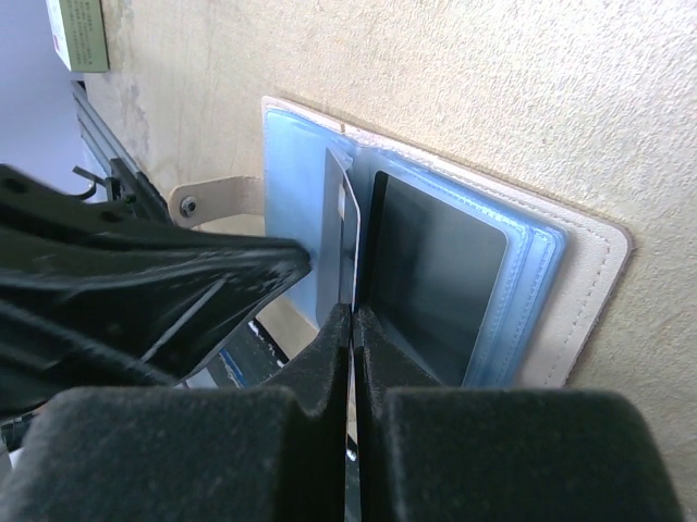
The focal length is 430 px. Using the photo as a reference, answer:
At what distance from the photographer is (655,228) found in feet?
0.30

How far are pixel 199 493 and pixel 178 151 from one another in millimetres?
330

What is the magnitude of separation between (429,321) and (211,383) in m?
0.31

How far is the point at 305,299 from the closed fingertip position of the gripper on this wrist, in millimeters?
64

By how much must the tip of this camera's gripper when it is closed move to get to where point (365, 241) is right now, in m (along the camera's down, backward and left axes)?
(-0.025, -0.006, -0.005)

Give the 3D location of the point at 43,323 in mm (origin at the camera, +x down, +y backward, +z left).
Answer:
(20, -149, 110)

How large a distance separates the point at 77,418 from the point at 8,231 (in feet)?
0.48

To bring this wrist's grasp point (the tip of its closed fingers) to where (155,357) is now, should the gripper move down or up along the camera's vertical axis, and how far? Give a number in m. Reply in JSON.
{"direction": "down", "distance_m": 0.023}

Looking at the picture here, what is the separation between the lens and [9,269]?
0.441 ft

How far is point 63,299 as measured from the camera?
0.15 meters

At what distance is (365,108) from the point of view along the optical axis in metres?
0.15

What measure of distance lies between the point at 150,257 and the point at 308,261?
6.3 centimetres

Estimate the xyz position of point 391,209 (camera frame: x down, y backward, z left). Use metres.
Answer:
(-0.019, -0.143, -0.012)

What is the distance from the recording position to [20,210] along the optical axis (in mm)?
150

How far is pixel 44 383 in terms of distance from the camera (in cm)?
15.5

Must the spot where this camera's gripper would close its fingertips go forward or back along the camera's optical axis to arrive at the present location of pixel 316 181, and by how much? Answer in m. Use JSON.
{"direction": "forward", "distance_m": 0.021}

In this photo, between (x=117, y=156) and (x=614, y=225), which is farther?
(x=117, y=156)

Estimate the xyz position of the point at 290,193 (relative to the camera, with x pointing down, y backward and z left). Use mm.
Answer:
(-33, -189, 29)

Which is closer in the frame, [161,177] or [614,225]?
[614,225]

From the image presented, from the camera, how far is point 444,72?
122mm

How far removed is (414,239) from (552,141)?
51 mm

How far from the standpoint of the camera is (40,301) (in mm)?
148

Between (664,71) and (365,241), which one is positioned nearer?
(664,71)

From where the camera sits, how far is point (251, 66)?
20.5cm

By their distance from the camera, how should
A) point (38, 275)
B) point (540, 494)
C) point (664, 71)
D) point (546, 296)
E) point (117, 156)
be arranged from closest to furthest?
point (540, 494)
point (664, 71)
point (546, 296)
point (38, 275)
point (117, 156)

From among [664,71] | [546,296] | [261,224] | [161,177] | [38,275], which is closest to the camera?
[664,71]

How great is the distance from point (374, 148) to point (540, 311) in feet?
0.25
